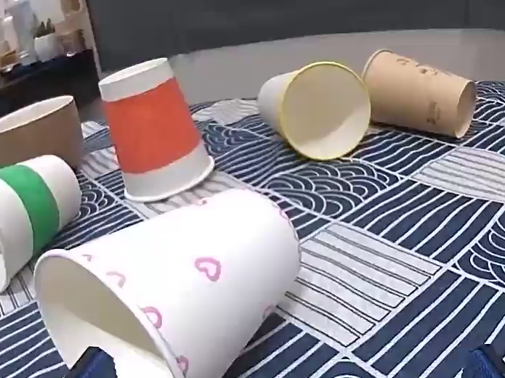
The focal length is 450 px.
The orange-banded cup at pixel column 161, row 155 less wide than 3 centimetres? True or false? False
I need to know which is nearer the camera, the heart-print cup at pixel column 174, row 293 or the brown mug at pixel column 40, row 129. The heart-print cup
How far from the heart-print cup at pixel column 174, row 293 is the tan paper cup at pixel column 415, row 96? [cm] 28.3 centimetres
